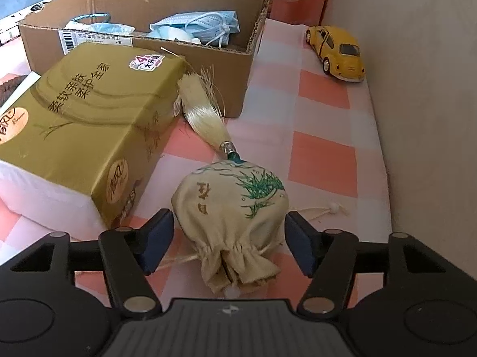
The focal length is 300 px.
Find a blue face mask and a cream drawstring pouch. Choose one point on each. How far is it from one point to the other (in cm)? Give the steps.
Blue face mask: pixel (212, 27), depth ≈ 29.3 cm
Cream drawstring pouch: pixel (230, 206), depth ≈ 12.9 cm
Difference across the image ≈ 15.0 cm
Depth difference = 29.3 − 12.9 = 16.4 cm
Straight-line distance = √(difference across the image² + depth difference²) = √(15.0² + 16.4²) = 22.2 cm
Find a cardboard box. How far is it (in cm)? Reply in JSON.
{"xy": [137, 5], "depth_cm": 32.3}
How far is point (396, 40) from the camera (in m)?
0.26
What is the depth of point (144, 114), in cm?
16.5
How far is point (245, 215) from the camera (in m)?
0.13
